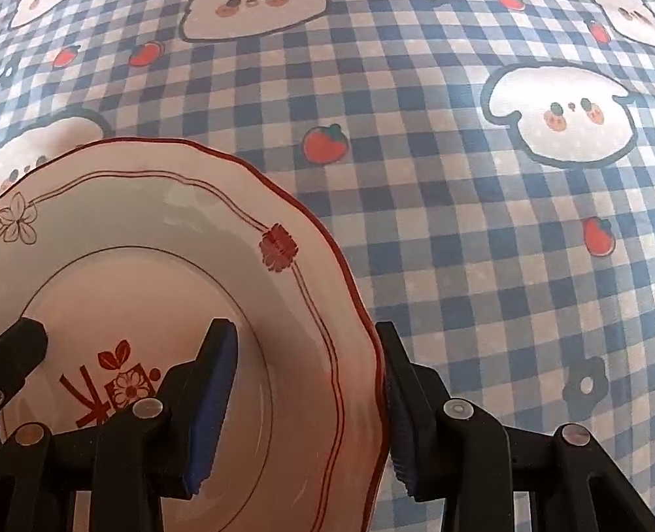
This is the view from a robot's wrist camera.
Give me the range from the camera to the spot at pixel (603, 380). 6.4 inches
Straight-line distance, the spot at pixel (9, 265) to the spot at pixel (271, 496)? 5.1 inches
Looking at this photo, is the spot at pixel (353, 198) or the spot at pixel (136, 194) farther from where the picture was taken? the spot at pixel (353, 198)
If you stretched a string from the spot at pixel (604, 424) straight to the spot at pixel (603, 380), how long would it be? 0.9 inches
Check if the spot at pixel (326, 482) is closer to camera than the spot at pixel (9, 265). yes
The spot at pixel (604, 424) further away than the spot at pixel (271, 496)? yes
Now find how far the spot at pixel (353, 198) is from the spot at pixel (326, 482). 5.1 inches
